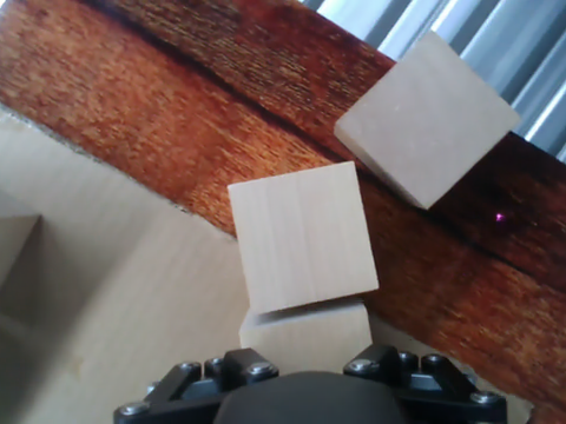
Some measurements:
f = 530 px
**Question:** Estimate depth: the spot at (x=101, y=185). Round it.
**Answer:** 30 cm, roughly.

**Question:** How far is the spot at (x=110, y=226) located from the loose block at pixel (x=302, y=239)? Round it.
**Answer:** 12 cm or so.

**Question:** How far is the spot at (x=310, y=130) to the spot at (x=488, y=104)? Round it.
**Answer:** Close to 10 cm.

**Question:** Length of the straight line joining the spot at (x=368, y=120) and the spot at (x=504, y=42)? Round it.
**Answer:** approx 11 cm

**Question:** Which is further off, the loose block at pixel (x=302, y=239) or the spot at (x=274, y=34)?
**Answer:** Probably the spot at (x=274, y=34).

**Question:** Which is closer to the camera if you compare the spot at (x=110, y=226) and the spot at (x=368, y=120)?
**Answer:** The spot at (x=368, y=120), it seems.

**Question:** How much farther into the scene does the spot at (x=504, y=42) lie than the spot at (x=488, y=104)? Round it.
**Answer:** Around 6 cm deeper.

